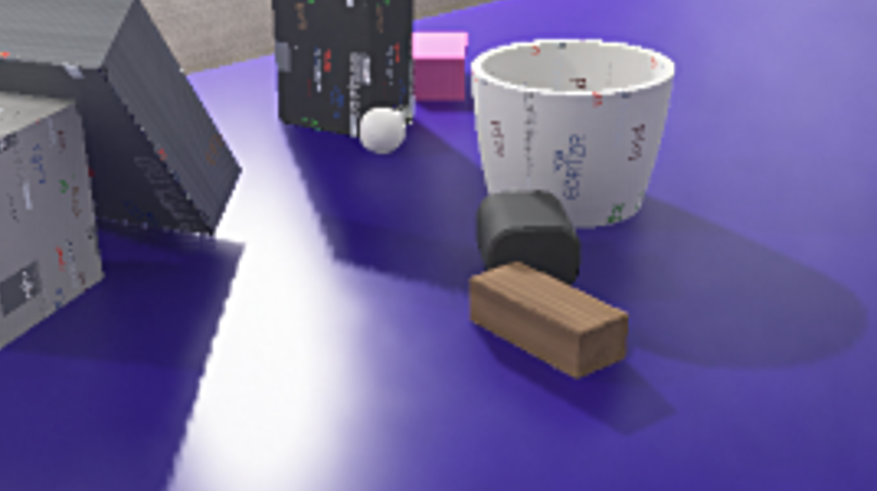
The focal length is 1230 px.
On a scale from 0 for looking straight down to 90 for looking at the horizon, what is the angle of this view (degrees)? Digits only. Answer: 66
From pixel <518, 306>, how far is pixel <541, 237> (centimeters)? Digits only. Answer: 5.1
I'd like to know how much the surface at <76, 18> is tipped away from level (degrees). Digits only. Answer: 36
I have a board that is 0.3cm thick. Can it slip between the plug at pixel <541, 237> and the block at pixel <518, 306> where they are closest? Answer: Yes.
